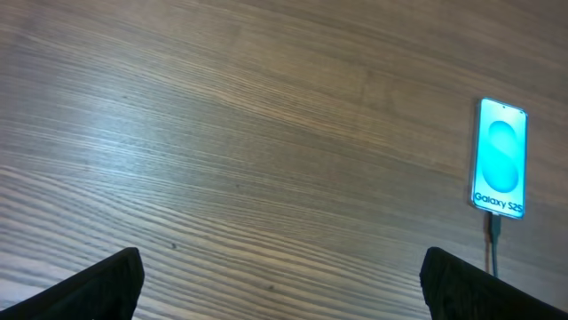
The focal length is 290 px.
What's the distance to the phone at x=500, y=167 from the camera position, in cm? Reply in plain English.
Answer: The phone at x=500, y=167 sits 35.3 centimetres from the camera.
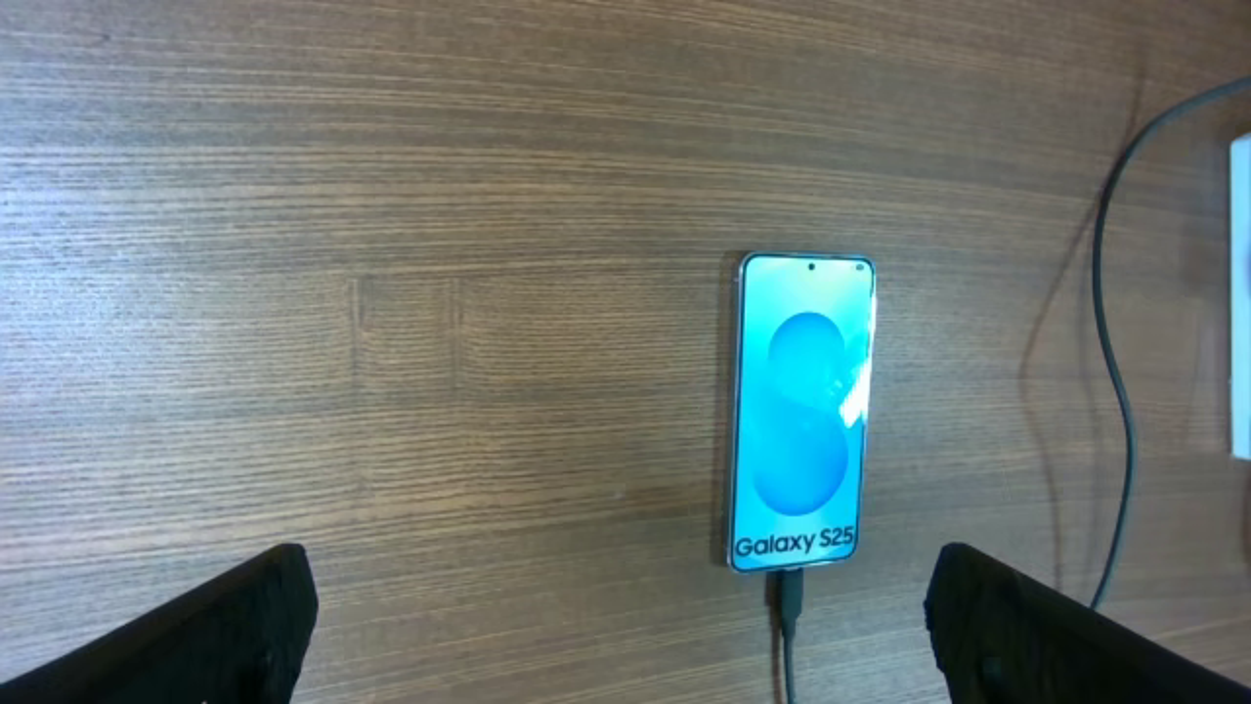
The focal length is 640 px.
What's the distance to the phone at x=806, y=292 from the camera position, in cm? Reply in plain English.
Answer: The phone at x=806, y=292 sits 28.7 centimetres from the camera.
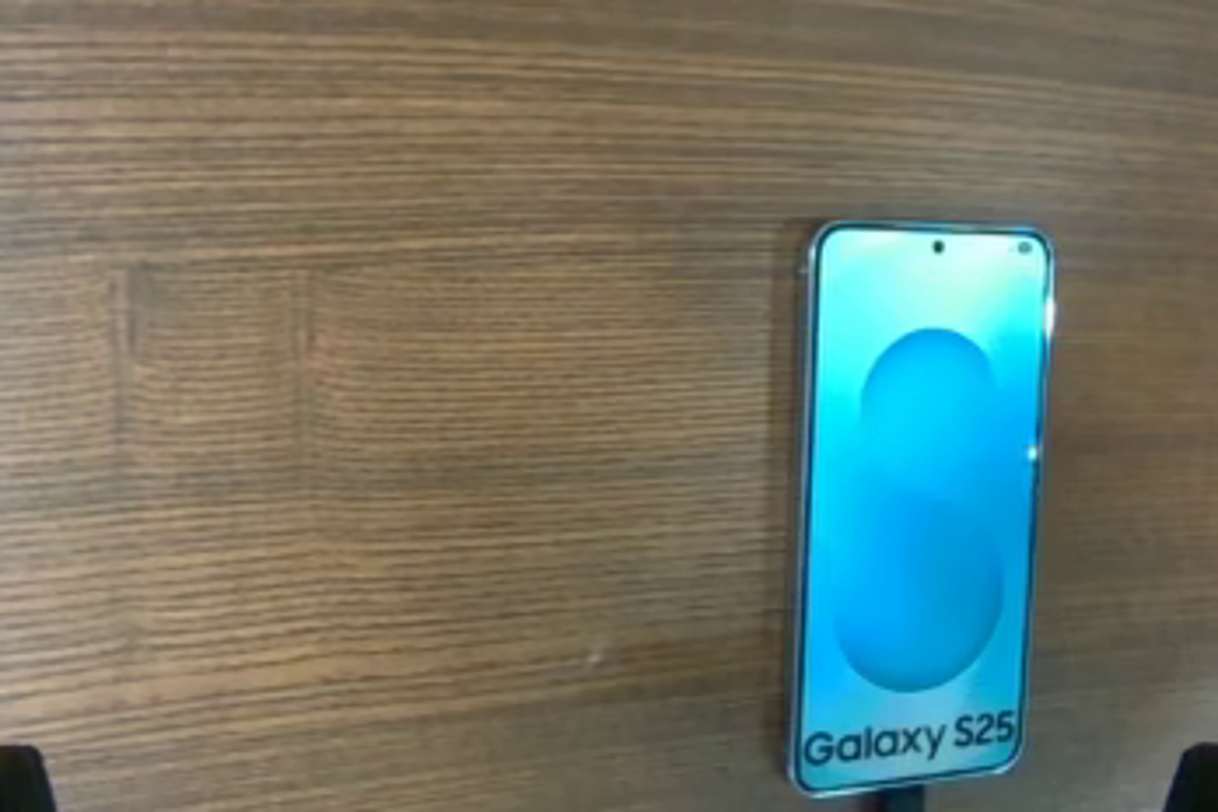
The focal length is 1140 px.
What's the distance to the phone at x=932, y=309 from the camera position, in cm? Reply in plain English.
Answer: The phone at x=932, y=309 sits 28.8 centimetres from the camera.
